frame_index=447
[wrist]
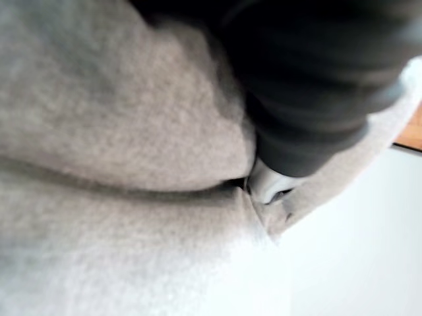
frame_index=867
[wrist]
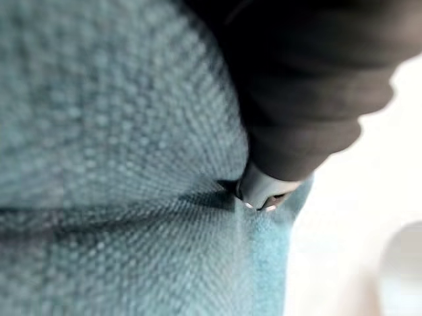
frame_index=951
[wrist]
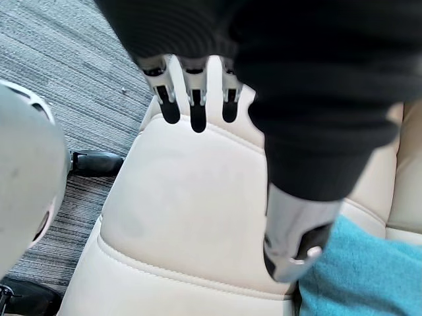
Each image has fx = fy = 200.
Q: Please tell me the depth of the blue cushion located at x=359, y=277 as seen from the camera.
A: About 24.8 cm
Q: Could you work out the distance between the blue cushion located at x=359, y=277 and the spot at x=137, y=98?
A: About 63.4 cm
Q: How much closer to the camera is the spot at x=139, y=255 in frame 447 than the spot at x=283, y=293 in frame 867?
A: 5.1 cm
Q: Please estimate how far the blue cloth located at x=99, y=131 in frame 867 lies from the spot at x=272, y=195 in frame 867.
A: About 6.6 cm
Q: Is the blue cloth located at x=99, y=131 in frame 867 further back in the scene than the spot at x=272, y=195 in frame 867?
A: No
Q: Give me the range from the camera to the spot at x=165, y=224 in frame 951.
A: About 21.7 cm
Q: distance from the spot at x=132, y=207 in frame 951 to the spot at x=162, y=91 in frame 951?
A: About 15.0 cm
